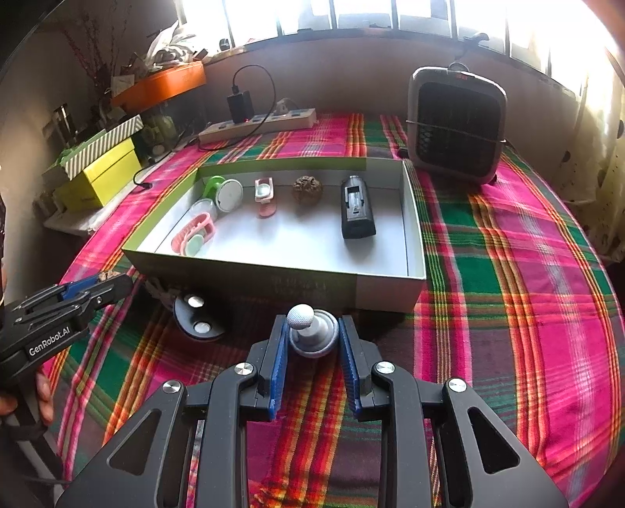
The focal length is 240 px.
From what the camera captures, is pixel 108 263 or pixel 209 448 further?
pixel 108 263

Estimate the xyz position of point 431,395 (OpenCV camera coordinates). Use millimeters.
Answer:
(40, 45, 64)

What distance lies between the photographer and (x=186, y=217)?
246mm

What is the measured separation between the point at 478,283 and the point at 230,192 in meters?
0.238

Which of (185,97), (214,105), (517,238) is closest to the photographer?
(517,238)

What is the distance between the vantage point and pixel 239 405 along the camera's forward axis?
0.061 meters

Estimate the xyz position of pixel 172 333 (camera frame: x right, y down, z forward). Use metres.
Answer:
(-0.103, 0.053, 0.153)

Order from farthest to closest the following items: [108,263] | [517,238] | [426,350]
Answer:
1. [108,263]
2. [517,238]
3. [426,350]

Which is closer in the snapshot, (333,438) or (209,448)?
(209,448)

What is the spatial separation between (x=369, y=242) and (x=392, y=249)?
1.9cm

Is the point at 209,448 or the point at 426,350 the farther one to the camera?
the point at 426,350

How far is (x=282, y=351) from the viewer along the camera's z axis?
92mm

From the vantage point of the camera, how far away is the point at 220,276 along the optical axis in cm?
15.3

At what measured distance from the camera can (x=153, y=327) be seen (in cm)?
15.7

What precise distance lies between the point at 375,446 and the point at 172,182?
41.5 cm

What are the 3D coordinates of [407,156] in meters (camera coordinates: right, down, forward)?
(0.133, -0.145, 0.288)

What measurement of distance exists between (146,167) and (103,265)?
0.329 m

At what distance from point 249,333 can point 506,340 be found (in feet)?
0.573

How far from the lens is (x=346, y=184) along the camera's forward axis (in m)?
0.210

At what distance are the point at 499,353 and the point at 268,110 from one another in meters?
0.659

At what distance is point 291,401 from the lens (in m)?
0.117

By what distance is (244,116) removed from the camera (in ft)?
1.393

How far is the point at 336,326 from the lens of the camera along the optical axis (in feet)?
0.382
